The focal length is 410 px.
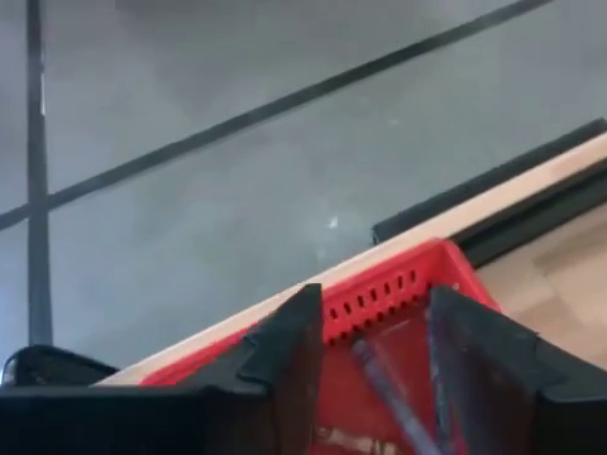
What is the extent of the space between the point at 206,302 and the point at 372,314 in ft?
3.311

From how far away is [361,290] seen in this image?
7.38 inches

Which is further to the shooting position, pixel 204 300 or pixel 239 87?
pixel 239 87

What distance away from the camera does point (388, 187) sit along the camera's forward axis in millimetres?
1211

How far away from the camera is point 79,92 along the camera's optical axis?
177.5 cm

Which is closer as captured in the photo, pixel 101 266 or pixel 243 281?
pixel 243 281

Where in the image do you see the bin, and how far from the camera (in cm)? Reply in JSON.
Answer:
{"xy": [374, 297], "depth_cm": 20.0}

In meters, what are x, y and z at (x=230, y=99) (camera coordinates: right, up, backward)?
(-0.266, 0.476, -1.553)

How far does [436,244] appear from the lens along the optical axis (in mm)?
182

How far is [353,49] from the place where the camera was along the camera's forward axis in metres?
1.537

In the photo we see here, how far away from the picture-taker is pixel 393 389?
0.670 feet

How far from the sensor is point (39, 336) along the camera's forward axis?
1.183 m

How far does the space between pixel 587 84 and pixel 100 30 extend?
2.036 metres

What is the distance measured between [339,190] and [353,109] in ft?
1.090

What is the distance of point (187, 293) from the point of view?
1186 millimetres

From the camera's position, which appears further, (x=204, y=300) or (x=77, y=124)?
(x=77, y=124)

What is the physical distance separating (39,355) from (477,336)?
271 mm

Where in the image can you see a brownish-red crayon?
(354, 441)

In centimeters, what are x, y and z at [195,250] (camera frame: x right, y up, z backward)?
(-31.8, -7.0, -125.0)
